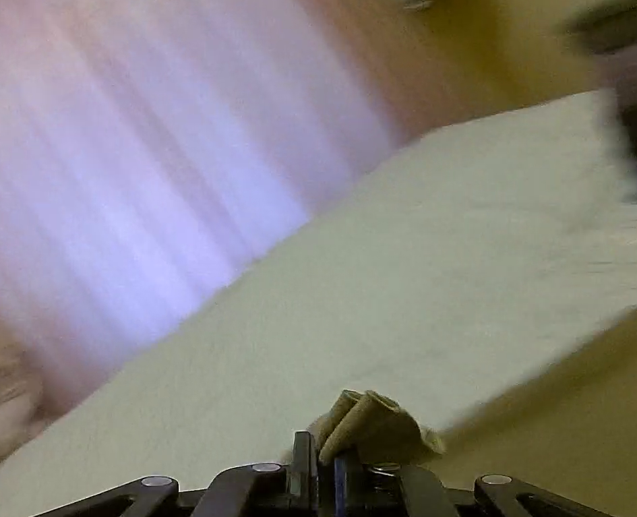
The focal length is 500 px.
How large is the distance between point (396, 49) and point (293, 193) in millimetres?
724

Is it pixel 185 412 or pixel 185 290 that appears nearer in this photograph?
pixel 185 412

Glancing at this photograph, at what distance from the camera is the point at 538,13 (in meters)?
1.729

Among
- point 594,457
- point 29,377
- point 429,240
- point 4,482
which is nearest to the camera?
point 594,457

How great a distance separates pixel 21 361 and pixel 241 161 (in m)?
1.138

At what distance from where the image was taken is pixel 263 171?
1.886 m

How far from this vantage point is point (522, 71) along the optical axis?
200.0 cm

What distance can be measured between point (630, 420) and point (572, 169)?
0.441 metres

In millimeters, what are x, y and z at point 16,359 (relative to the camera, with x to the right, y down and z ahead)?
(-1154, 348, 1653)

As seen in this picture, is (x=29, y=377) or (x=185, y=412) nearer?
(x=185, y=412)

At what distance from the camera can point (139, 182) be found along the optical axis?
181.6 cm

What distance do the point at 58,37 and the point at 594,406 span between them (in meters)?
2.126

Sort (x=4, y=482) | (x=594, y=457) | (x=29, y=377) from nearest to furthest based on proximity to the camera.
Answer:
(x=594, y=457), (x=4, y=482), (x=29, y=377)

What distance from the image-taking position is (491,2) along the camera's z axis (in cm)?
191.5

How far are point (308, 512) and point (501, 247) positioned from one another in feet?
1.611

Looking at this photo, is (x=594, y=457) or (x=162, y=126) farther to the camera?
(x=162, y=126)

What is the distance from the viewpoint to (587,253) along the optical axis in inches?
15.98

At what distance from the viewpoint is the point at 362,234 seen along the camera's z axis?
905 mm

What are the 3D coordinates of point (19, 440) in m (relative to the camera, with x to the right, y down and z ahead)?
(-1.012, 0.574, 1.400)

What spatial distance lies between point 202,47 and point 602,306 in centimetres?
181.9

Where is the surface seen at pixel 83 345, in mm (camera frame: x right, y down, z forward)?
(-921, 318, 1811)

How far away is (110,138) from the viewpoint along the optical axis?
177.5cm

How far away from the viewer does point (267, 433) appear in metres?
0.522
